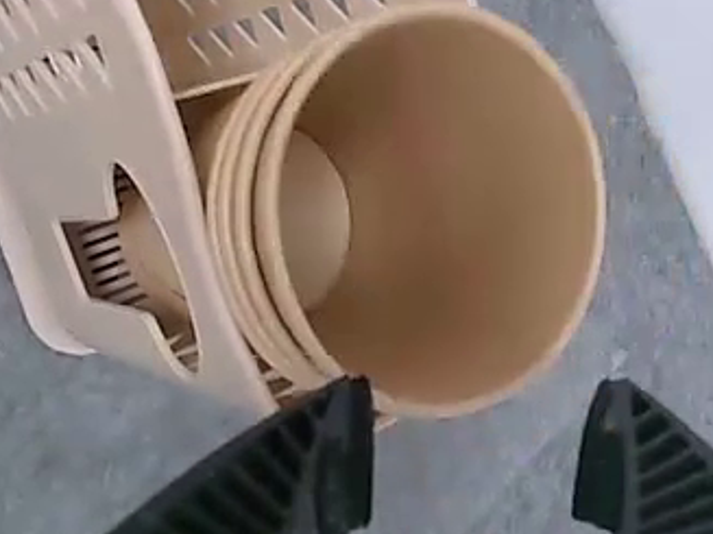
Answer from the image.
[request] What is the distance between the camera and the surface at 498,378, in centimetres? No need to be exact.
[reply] 20 cm
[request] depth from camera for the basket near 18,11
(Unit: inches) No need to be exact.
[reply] 9 in
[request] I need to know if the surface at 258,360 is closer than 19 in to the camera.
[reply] yep
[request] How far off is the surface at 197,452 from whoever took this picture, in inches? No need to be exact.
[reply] 14 in
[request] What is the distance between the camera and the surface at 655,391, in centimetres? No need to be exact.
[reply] 50 cm
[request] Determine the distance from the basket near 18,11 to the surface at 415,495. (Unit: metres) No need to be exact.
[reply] 0.26 m
